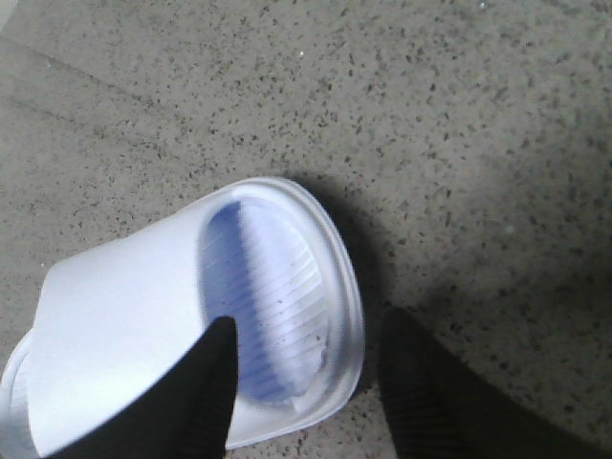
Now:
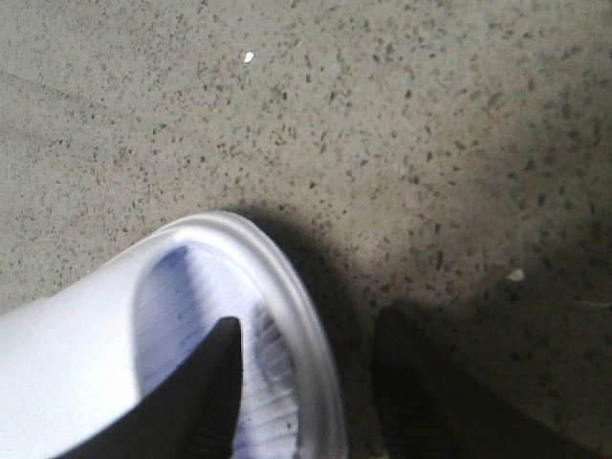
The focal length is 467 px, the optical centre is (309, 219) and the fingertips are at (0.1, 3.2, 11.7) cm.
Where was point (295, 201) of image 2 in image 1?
[331, 172]
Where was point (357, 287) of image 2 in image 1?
[379, 241]
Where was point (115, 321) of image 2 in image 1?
[184, 253]
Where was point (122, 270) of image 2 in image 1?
[188, 216]
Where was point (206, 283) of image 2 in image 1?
[254, 234]
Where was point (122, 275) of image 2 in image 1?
[188, 221]
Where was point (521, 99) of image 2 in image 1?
[522, 93]
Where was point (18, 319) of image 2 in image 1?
[100, 252]
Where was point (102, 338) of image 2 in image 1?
[173, 267]
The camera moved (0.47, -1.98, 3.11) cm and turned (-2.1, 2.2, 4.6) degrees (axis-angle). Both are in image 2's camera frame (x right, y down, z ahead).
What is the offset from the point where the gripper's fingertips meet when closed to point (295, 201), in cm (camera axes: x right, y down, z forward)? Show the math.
Match in image 1: (331, 172)
Lens distortion: small
Without the rotation = (331, 172) rotated by (2.1, -2.2, -4.6) degrees = (309, 154)
Shift in y = 154 - 201 = -47 px
Pixels from centre = 154 - 219 = -65 px
Depth = (focal length * move down - pixels from centre * move ahead) / shift = (467 * (-1.98) - (-65) * 3.11) / (-47) = (-924.66 - (-202.15)) / (-47) = -722.51 / (-47) = 15.4 cm
Right of the camera = (x - centre x) * depth / focal length = (295 - 309) * 15.4 / 467 = -0.5 cm
Down from the camera = (y - centre y) * depth / focal length = (201 - 219) * 15.4 / 467 = -0.6 cm
From the fingertips = (right, down, depth) - fingertips = (-0.5, -0.6, 15.4) - (0.1, 3.2, 11.7) = (-0.6, -3.8, 3.7) cm
Is that point where the fingertips would close? no
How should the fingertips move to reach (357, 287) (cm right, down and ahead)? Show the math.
Match in image 1: (379, 241)
Lens distortion: small
Without the rotation = (379, 241) rotated by (2.1, -2.2, -4.6) degrees = (362, 219)
Shift in y = 219 - 287 = -68 px
Pixels from centre = 219 - 219 = 0 px
Depth = (focal length * move down - pixels from centre * move ahead) / shift = (467 * (-1.98) - 0 * 3.11) / (-68) = (-924.66 - 0) / (-68) = -924.66 / (-68) = 13.6 cm
Right of the camera = (x - centre x) * depth / focal length = (357 - 309) * 13.6 / 467 = 1.4 cm
Down from the camera = (y - centre y) * depth / focal length = (287 - 219) * 13.6 / 467 = 2.0 cm
From the fingertips = (right, down, depth) - fingertips = (1.4, 2.0, 13.6) - (0.1, 3.2, 11.7) = (1.3, -1.2, 1.9) cm
Is that point where the fingertips would close? no
